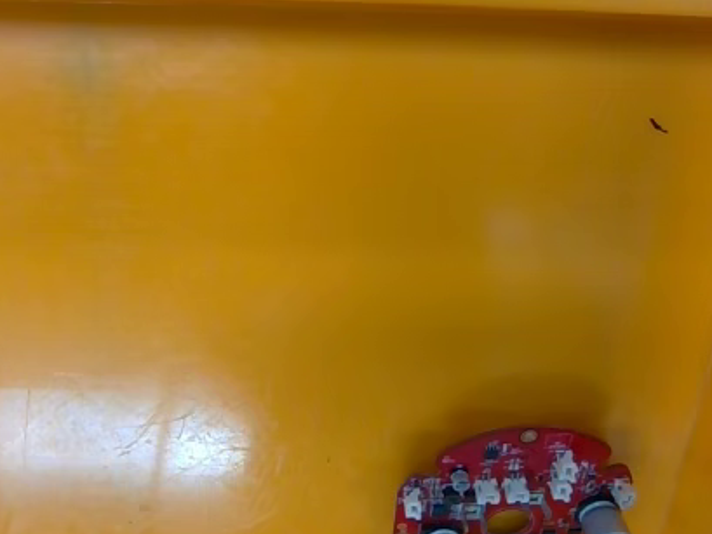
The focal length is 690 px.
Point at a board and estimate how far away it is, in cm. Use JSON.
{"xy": [507, 500], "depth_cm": 25.8}
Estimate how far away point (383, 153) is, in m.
0.220
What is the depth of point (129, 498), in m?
0.266
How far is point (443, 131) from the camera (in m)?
0.218
